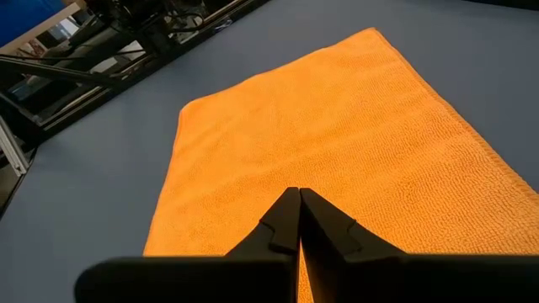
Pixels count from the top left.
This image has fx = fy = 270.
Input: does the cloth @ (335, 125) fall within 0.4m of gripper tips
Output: yes
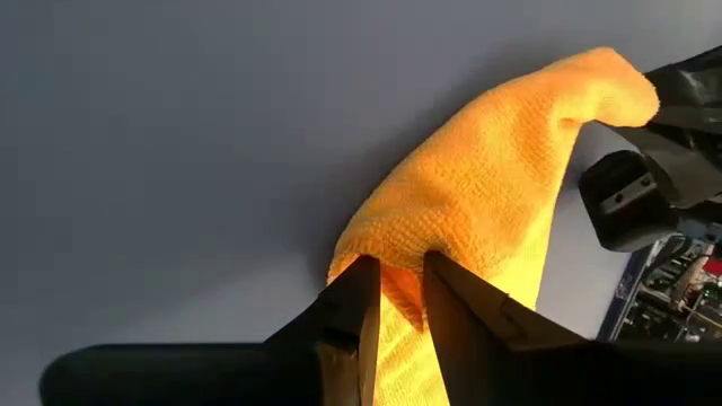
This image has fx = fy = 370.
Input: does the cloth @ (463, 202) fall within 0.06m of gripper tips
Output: yes
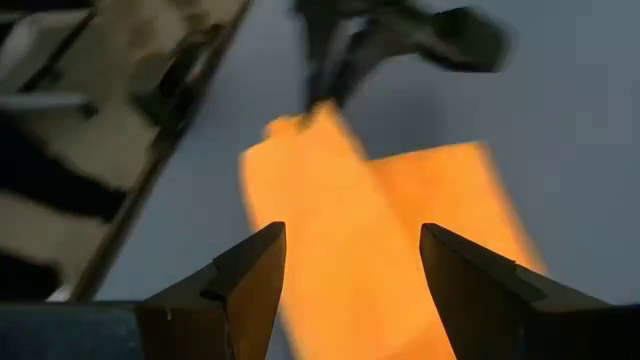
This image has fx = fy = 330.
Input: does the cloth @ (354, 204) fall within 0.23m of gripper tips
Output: yes
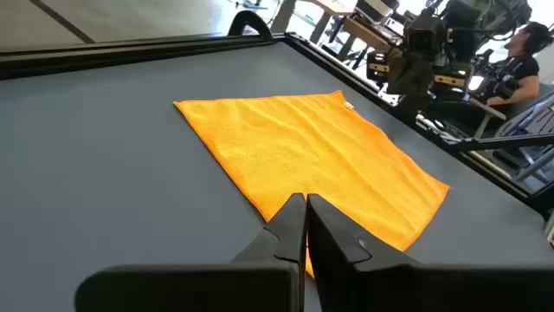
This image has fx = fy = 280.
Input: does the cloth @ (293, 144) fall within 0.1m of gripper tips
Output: no
